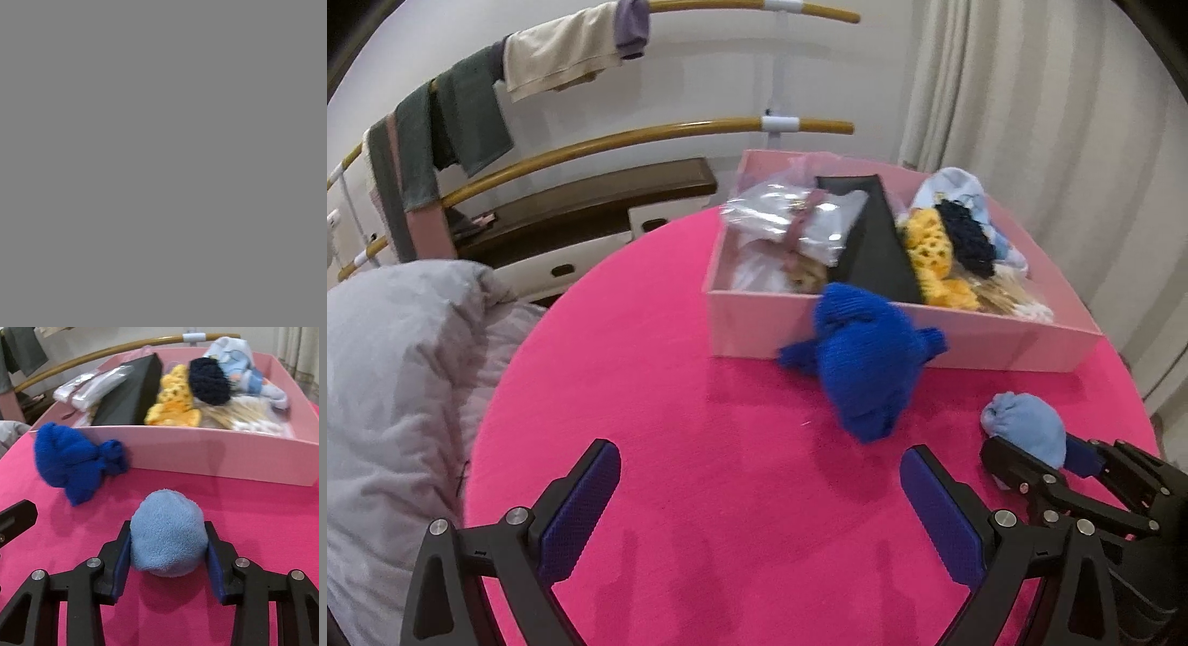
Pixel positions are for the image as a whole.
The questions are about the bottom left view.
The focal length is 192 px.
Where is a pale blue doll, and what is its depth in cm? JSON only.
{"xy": [243, 362], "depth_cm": 18.7}
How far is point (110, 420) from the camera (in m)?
0.17
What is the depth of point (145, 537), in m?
0.09
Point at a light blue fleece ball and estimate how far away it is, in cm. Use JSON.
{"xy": [168, 531], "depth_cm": 9.1}
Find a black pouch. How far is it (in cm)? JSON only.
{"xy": [129, 400], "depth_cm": 17.8}
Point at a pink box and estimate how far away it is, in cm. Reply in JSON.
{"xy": [231, 455], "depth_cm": 13.3}
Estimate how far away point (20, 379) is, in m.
0.97
